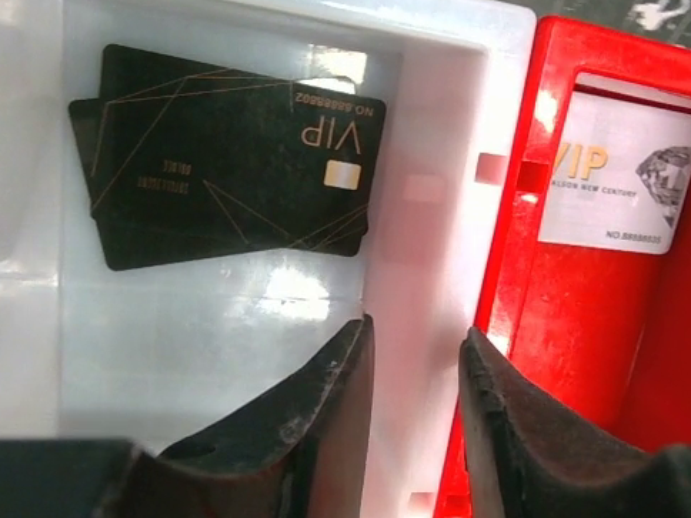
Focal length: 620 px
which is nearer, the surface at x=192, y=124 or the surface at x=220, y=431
surface at x=220, y=431
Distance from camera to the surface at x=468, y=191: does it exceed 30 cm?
No
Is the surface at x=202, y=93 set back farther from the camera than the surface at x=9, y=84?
Yes
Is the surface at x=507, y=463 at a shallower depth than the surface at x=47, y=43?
Yes
